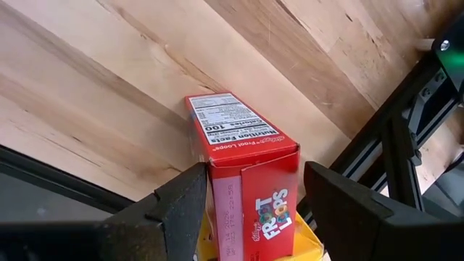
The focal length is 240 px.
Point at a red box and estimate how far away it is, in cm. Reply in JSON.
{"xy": [250, 152], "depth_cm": 10.1}
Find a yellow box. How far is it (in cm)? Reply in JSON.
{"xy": [308, 249], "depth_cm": 13.2}
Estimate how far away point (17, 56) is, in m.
0.161
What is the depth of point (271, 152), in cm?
10.2
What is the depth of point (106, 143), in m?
0.198
